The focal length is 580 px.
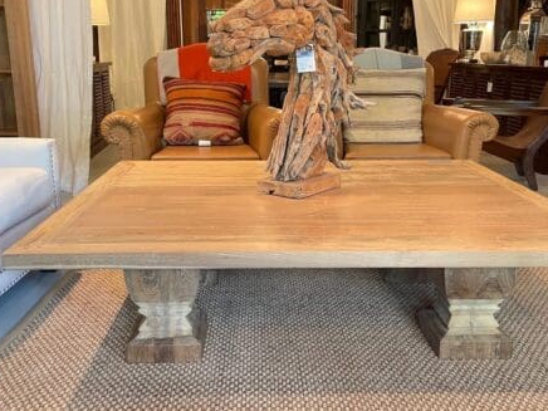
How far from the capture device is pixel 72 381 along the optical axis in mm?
1635

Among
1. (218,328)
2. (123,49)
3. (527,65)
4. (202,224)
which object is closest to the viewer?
(202,224)

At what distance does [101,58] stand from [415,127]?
361cm

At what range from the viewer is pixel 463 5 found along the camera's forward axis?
527cm

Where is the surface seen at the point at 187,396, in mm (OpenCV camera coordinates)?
(-228, 507, 1559)

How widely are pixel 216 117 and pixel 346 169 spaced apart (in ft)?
3.73

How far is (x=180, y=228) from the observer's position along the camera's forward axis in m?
1.53

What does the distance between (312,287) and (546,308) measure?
2.81 ft

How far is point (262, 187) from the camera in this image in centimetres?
192

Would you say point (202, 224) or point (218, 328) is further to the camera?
point (218, 328)

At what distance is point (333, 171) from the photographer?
2.07 m

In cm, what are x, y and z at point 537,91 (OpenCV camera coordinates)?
(196, -85, 430)

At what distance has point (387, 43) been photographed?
689 centimetres

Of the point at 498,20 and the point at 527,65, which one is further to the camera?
the point at 498,20

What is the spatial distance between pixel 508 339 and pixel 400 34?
5.66 meters

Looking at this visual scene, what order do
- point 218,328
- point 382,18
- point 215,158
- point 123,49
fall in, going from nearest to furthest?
point 218,328
point 215,158
point 123,49
point 382,18

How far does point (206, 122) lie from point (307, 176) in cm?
133

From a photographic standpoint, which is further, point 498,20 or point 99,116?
point 498,20

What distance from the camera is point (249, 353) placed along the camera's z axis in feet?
5.83

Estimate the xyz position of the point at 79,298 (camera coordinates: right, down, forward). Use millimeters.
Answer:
(-727, 348, 2200)

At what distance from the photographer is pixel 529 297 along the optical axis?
219cm

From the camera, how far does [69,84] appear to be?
365 centimetres

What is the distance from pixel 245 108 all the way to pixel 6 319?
1.82 meters
